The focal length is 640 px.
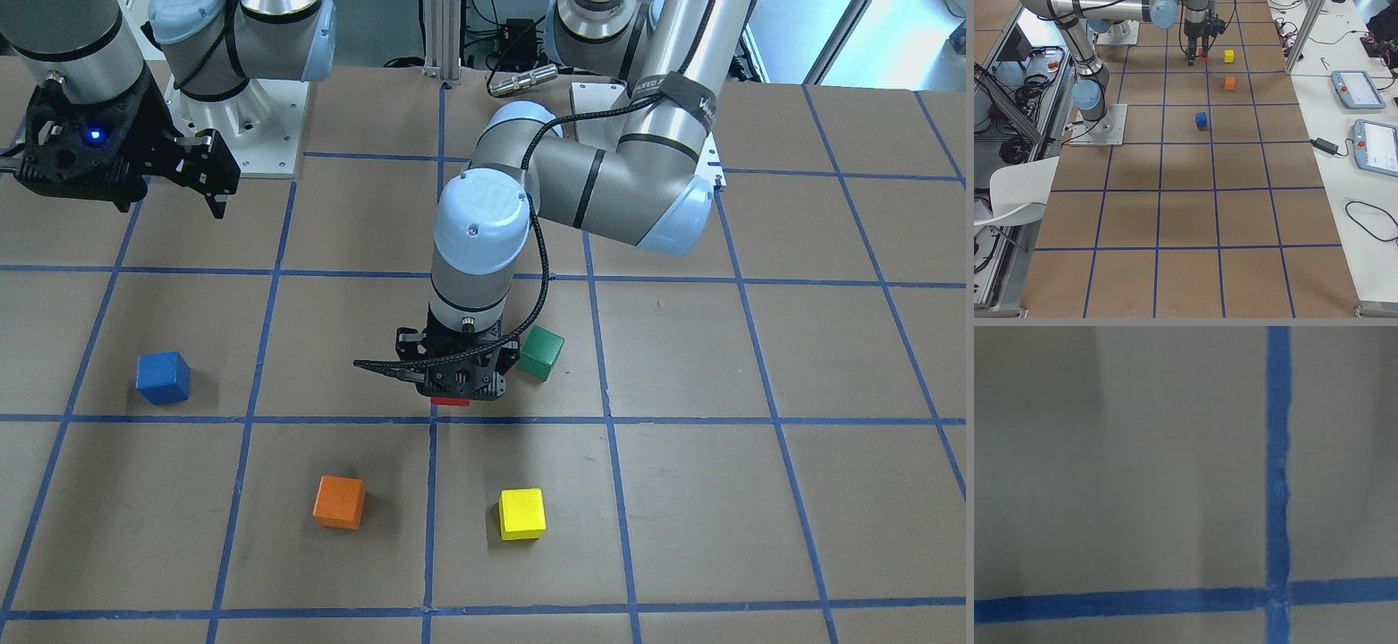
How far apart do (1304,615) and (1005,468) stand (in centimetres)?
13.1

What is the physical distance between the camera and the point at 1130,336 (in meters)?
0.244

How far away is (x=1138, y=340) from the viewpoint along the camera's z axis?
0.244 m

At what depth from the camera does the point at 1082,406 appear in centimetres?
24.3

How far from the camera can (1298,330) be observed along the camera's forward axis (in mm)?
249

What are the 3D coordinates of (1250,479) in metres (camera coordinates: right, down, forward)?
(0.025, -0.002, 0.249)

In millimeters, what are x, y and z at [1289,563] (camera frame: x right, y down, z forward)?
(41, 31, 252)

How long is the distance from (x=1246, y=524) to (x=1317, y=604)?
0.044 m

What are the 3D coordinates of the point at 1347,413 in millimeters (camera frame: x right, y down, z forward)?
(62, -27, 252)

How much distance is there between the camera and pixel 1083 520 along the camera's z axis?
24.5cm

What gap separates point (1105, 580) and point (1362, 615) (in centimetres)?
10.4

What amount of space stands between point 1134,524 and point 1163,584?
0.026 m

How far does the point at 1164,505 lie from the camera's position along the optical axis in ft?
0.810

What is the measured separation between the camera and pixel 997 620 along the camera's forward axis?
24.3cm

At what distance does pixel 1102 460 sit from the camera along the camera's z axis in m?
0.244

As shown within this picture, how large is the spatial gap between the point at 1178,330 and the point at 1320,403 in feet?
0.198

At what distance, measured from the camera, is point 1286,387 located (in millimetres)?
249

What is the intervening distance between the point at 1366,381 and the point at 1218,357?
5.8cm
